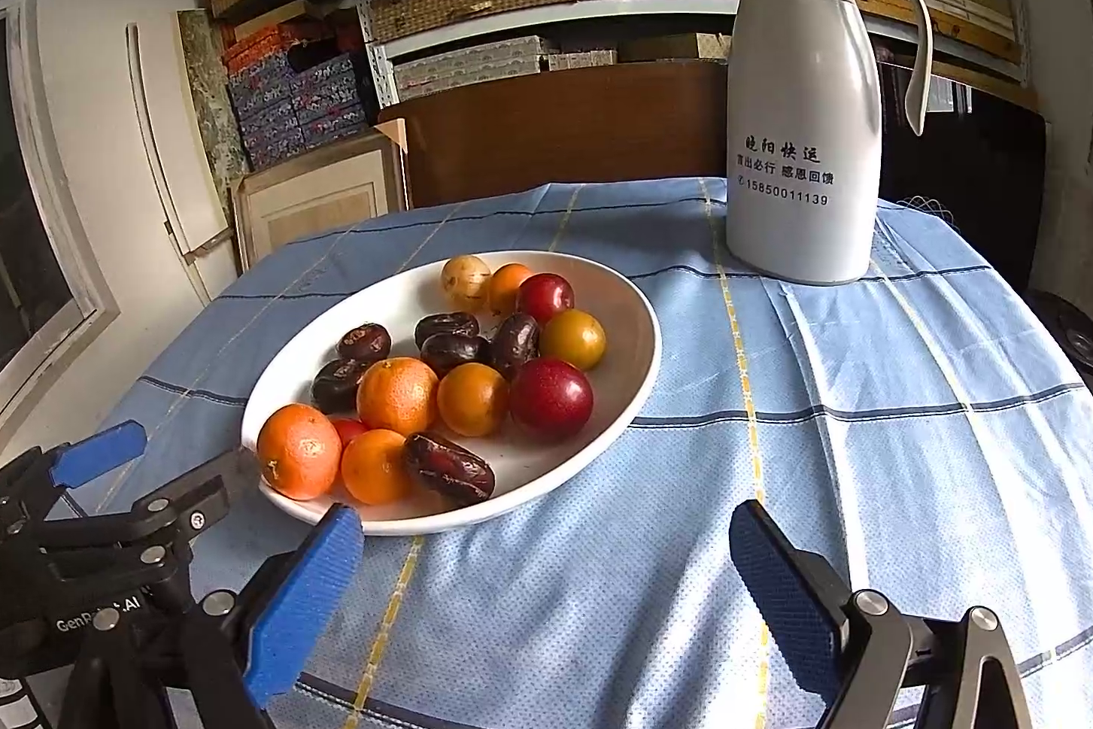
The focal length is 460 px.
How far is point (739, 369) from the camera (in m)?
0.264
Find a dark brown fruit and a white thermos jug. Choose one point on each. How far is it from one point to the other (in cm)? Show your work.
Dark brown fruit: at (450, 469), depth ~ 17.9 cm
White thermos jug: at (806, 130), depth ~ 26.2 cm
Offset across the image ~ 31.0 cm
Depth offset = 26.2 - 17.9 = 8.3 cm
Straight-line distance = sqrt(offset across the image**2 + depth offset**2) = sqrt(31.0**2 + 8.3**2) = 32.1 cm
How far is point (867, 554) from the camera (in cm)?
15.7
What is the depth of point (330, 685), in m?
0.148
